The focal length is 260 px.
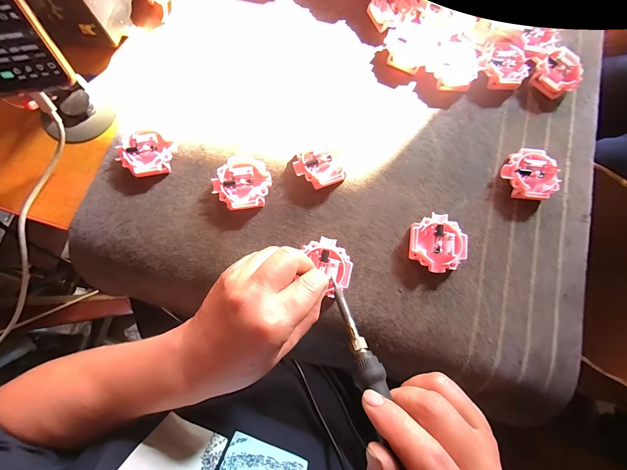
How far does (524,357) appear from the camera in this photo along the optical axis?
0.242 m

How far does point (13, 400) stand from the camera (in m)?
0.213

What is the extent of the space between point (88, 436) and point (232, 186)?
0.789 ft

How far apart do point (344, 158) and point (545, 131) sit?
227 millimetres

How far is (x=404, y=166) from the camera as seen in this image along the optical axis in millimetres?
278

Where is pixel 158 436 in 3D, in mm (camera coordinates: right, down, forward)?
(-131, 171, 223)

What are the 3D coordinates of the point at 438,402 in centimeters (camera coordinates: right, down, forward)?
(7.7, 10.3, 16.3)

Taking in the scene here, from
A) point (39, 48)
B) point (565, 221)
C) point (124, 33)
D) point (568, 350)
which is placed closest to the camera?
point (39, 48)

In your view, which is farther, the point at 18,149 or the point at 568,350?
the point at 18,149

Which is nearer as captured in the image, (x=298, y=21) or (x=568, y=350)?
(x=568, y=350)

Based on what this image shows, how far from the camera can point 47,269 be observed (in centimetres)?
53.5

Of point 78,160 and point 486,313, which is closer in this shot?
point 486,313

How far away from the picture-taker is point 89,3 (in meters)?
0.255

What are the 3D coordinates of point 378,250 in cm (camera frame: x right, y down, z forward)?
(6.4, 1.6, 26.0)

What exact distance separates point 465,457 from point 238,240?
8.95 inches

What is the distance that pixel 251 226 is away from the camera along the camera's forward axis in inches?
10.26

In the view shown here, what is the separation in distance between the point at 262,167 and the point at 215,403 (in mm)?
249

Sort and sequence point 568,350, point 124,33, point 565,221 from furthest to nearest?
point 124,33 > point 565,221 > point 568,350

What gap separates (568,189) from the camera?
27.8 centimetres

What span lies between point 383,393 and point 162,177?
277mm

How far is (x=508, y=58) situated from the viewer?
290mm

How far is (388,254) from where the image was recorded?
0.260 metres

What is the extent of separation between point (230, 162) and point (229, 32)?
0.179 m
